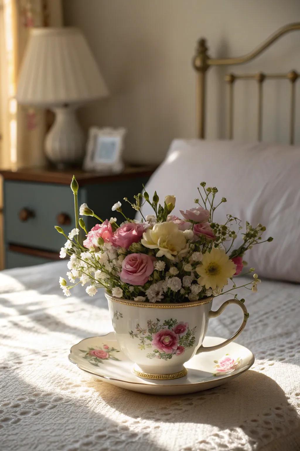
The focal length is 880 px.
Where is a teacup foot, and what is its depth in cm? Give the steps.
Position in the image: (160, 375)
Edge pixels: (133, 373), (185, 375)
Apparent size = sqrt((185 - 133)^2 + (375 - 373)^2) = 52 px
Physical size: about 4.1 cm
Distance from the camera = focal length * physical size / apparent size = 880 * 4.1 / 52 = 69.4 cm
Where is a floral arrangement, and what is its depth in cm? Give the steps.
Position in the image: (160, 250)
Edge pixels: (61, 254), (272, 239)
Apparent size = sqrt((272 - 61)^2 + (254 - 239)^2) = 212 px
Physical size: about 16.0 cm
Distance from the camera = focal length * physical size / apparent size = 880 * 16.0 / 212 = 66.4 cm
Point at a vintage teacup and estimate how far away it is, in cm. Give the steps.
Position in the image: (164, 333)
Edge pixels: (116, 338), (244, 327)
Apparent size = sqrt((244 - 116)^2 + (338 - 327)^2) = 128 px
Physical size: about 9.9 cm
Distance from the camera = focal length * physical size / apparent size = 880 * 9.9 / 128 = 68.1 cm
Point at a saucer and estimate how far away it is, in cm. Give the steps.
Position in the image: (197, 367)
Edge pixels: (68, 359), (248, 368)
Apparent size = sqrt((248 - 68)^2 + (368 - 359)^2) = 180 px
Physical size: about 14.4 cm
Distance from the camera = focal length * physical size / apparent size = 880 * 14.4 / 180 = 70.4 cm
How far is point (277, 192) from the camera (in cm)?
104.2
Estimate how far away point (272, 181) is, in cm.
105.4
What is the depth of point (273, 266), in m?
1.026
